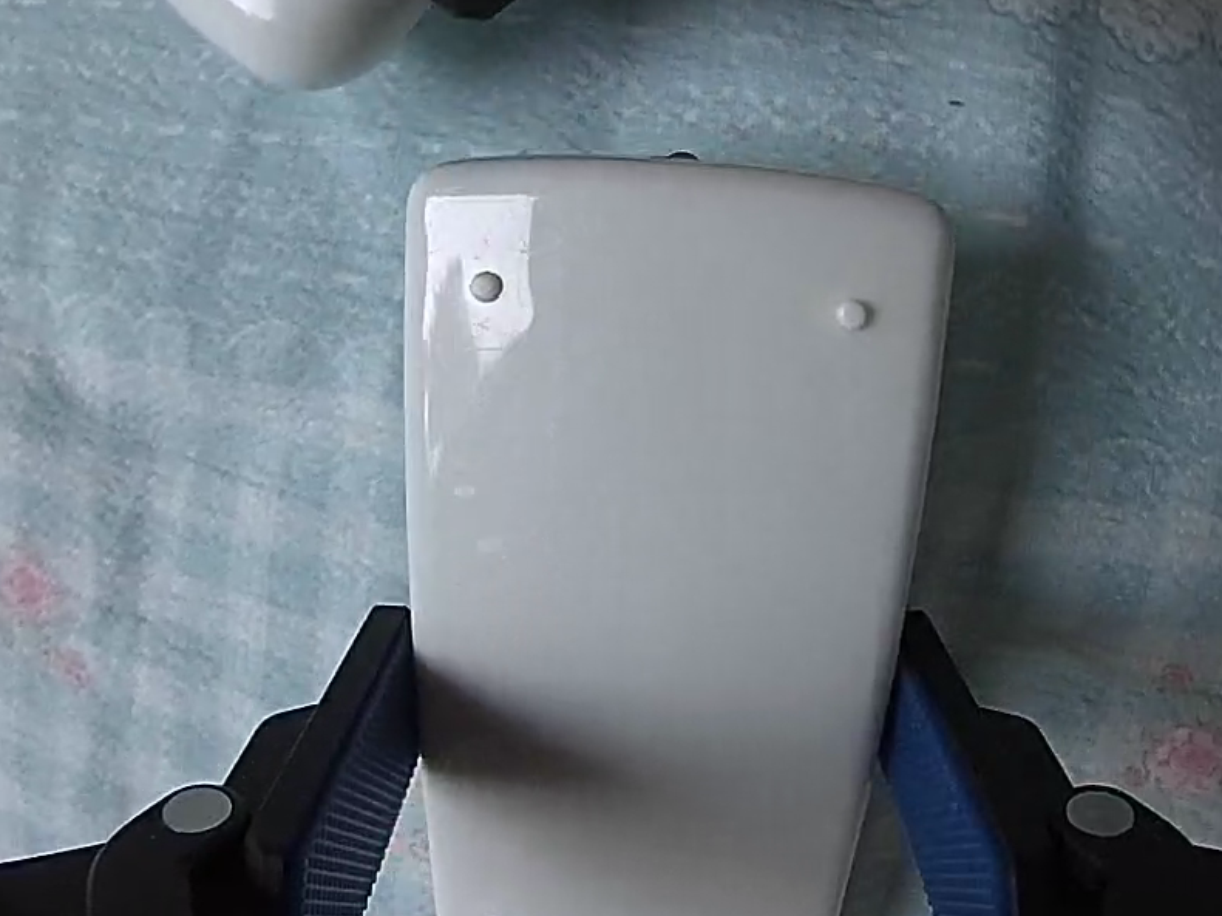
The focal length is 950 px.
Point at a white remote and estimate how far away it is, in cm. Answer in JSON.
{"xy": [671, 374], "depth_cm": 9.2}
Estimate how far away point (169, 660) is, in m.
0.122
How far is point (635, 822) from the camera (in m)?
0.103
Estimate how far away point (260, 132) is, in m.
0.112
